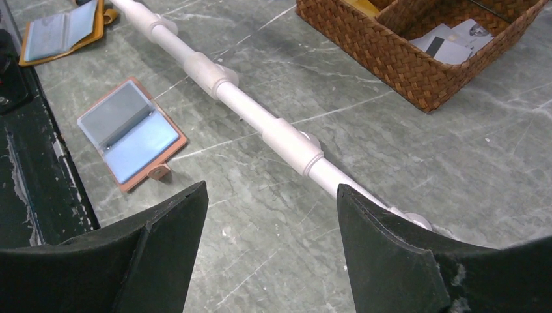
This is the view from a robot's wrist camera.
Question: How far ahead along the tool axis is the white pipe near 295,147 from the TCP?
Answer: 4.3 inches

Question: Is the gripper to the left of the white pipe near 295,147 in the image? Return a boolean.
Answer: true

